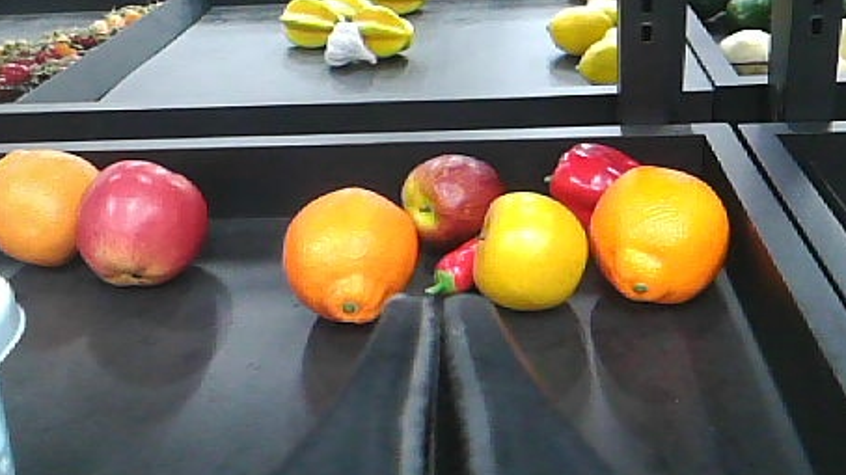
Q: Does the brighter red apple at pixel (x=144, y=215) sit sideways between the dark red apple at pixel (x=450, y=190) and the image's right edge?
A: No
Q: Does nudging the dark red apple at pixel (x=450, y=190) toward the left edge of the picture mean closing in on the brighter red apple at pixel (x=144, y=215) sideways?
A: Yes
